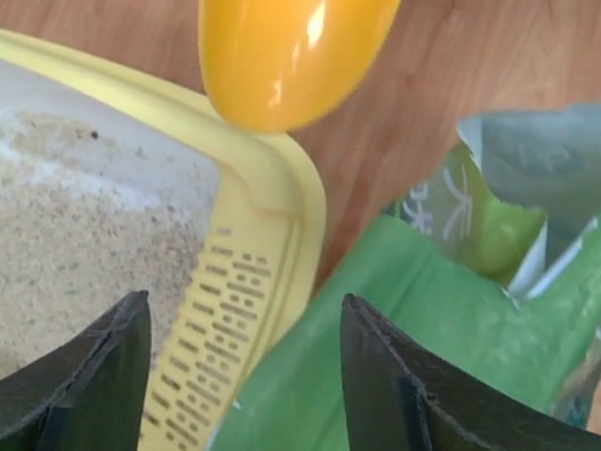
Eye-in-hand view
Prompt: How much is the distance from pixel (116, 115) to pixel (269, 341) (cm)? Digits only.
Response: 25.1

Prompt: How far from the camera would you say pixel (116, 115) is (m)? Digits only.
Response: 0.500

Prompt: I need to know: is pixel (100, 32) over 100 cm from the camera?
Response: no

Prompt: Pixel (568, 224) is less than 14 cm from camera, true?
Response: no

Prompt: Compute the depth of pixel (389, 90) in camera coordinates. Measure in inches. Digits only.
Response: 18.3

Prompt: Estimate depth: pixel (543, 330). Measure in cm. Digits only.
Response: 21.0

